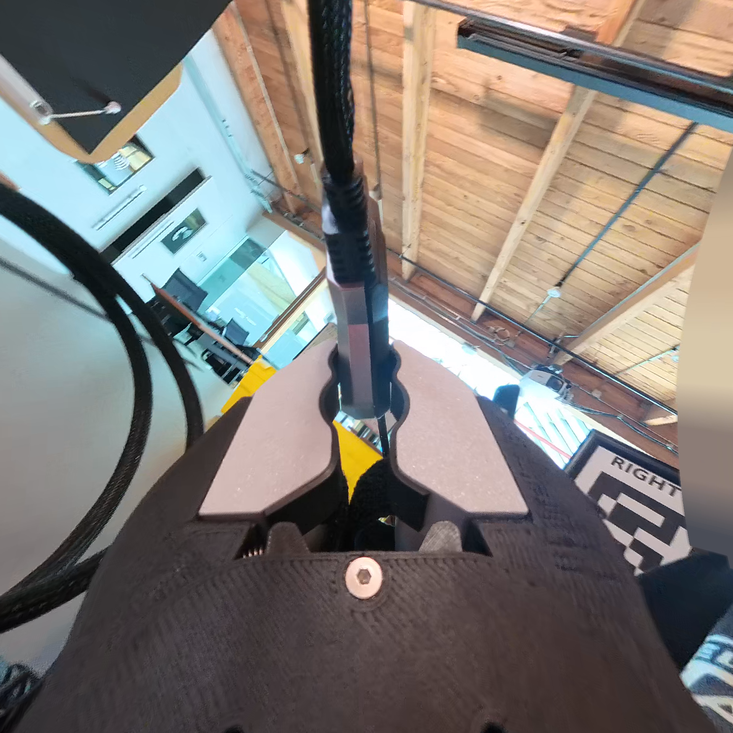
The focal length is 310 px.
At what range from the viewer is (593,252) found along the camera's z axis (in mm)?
2824

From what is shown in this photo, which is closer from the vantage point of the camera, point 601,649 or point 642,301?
point 601,649

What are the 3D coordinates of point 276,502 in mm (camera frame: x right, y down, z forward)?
(-19, 29, 64)

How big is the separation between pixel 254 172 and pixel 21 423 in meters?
5.835

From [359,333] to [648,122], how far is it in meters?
2.960

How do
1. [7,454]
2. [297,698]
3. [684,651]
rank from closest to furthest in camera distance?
[297,698] < [7,454] < [684,651]

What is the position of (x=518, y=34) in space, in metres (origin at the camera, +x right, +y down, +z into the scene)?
(0.835, -1.820, 1.688)

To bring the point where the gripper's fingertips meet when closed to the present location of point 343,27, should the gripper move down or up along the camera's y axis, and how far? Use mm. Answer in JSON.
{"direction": "up", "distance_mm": 49}

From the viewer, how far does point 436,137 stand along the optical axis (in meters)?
2.936

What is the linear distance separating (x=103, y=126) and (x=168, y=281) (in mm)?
2839

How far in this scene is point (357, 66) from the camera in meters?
2.885

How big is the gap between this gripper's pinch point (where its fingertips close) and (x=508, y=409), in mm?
380

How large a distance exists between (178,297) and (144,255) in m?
2.309

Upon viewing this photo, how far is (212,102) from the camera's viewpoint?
3.855 metres

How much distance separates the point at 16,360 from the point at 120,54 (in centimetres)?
43.2

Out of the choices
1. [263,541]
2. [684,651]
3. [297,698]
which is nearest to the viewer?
[297,698]

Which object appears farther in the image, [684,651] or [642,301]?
[642,301]

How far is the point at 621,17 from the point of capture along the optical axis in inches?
59.00

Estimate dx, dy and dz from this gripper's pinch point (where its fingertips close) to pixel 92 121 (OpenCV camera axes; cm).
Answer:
(-34.0, -29.5, 23.8)

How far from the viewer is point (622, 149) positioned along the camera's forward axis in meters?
2.111

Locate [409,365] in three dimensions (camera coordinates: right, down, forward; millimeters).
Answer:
(15, 0, 107)

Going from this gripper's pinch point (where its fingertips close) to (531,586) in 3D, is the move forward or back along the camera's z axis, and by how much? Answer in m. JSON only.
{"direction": "back", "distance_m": 0.095}

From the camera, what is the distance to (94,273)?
89 mm

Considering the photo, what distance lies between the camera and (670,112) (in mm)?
1539

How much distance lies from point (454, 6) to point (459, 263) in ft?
8.628

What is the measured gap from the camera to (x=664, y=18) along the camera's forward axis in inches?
62.45

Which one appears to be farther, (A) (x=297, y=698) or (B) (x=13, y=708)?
(B) (x=13, y=708)
